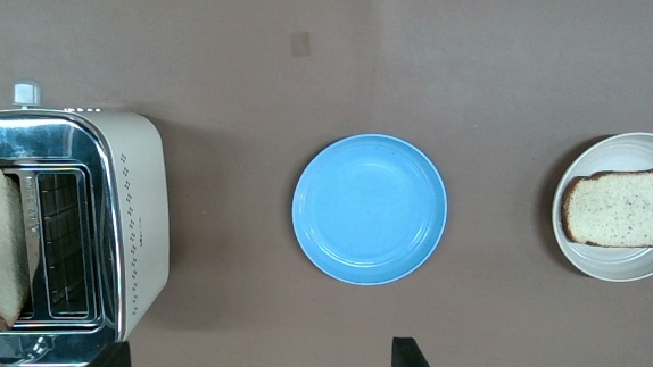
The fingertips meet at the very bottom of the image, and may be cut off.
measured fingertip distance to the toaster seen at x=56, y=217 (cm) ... 32.9
